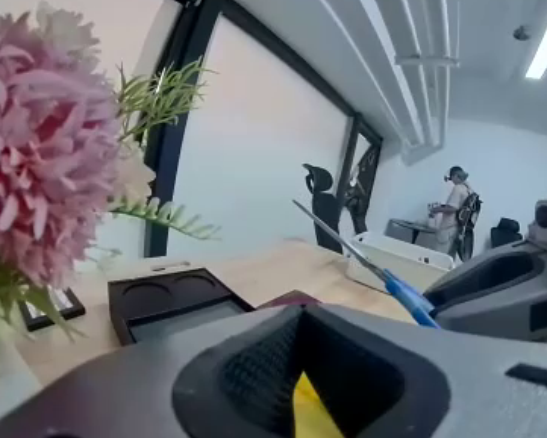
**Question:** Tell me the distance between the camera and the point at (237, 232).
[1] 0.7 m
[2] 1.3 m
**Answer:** 2

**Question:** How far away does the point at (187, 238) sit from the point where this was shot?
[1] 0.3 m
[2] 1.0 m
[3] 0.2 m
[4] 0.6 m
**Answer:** 2

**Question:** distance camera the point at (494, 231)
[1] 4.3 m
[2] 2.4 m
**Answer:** 2

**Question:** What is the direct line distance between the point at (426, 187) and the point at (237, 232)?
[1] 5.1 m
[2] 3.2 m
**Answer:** 2

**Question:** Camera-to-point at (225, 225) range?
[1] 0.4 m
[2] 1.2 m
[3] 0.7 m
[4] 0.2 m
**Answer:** 2

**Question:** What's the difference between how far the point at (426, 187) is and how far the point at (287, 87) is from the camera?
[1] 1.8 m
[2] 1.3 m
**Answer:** 1

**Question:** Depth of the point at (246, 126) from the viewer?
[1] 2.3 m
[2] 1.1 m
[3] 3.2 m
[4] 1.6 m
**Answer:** 2

